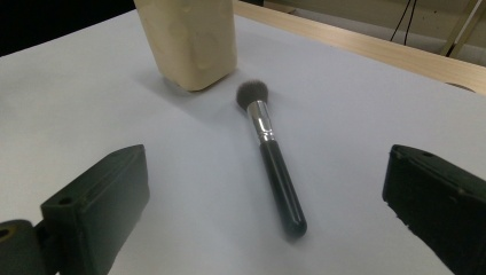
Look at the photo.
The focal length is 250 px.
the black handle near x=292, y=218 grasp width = 15 millimetres
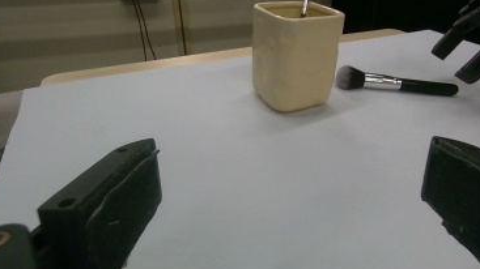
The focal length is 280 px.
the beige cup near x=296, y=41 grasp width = 95 millimetres
